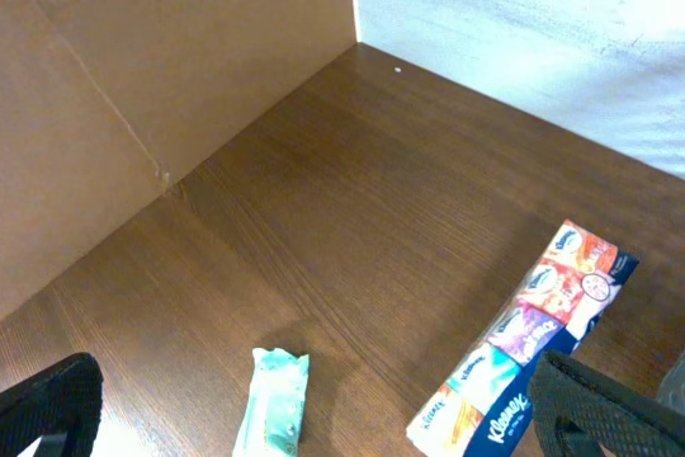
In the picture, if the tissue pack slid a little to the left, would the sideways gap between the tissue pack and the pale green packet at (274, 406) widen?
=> No.
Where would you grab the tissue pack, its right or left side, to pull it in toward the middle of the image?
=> Left.
